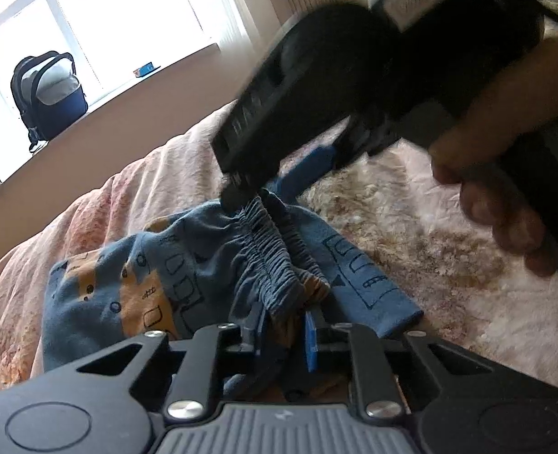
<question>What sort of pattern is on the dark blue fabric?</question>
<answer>It has irregular tan patches scattered over the dark blue.</answer>
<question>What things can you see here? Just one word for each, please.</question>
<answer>clothing, bedspread, gripper, window, bag</answer>
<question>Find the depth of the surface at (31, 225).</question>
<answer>Approx. 142 cm.</answer>
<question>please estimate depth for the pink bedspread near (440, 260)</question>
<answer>Approx. 18 cm.</answer>
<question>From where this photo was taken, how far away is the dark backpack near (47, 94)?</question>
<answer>Approx. 118 cm.</answer>
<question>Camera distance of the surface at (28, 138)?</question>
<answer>Approx. 133 cm.</answer>
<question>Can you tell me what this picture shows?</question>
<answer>A black gripper is held over a folded blue and tan garment on a mottled pinkish bedspread, with a bright window and a dark bag behind.</answer>
